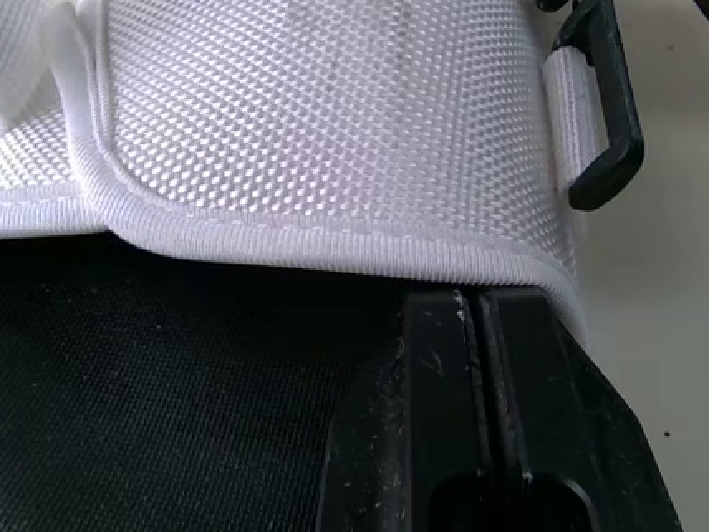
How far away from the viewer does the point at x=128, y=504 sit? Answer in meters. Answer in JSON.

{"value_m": 0.088}

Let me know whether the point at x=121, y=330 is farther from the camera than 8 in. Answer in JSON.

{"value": false}

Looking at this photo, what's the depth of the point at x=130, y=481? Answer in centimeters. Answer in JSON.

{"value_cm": 9.0}

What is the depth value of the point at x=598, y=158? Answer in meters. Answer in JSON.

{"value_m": 0.095}

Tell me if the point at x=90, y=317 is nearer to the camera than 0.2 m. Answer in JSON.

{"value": true}

